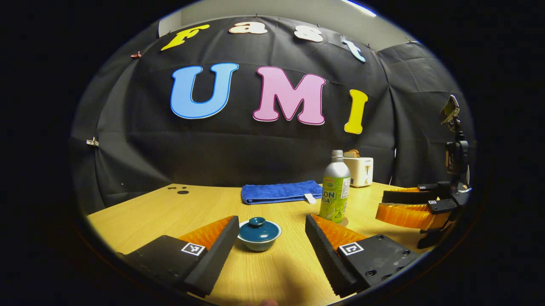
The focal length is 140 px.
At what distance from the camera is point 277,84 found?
613 millimetres

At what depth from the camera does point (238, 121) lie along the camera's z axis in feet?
1.971

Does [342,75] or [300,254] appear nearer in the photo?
[300,254]

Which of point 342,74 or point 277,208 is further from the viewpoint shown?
point 342,74

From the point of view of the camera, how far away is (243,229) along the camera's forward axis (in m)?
0.198

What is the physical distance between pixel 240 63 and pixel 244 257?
0.844 metres

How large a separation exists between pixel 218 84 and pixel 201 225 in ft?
2.121

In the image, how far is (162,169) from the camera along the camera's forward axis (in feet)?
1.793

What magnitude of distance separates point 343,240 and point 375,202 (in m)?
0.434

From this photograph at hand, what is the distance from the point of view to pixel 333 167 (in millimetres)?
278

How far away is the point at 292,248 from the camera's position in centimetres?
19.4

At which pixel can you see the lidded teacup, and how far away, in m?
(259,233), 0.189 m

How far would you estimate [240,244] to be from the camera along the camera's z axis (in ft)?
0.667

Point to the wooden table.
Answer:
[140,216]

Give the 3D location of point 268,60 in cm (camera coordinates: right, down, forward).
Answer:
(-3.9, -60.1, 58.4)

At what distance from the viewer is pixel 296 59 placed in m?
0.619

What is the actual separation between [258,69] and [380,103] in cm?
87.8

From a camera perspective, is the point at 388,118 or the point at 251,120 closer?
the point at 251,120

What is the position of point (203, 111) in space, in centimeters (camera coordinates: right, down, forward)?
(-33.1, -23.1, 54.1)
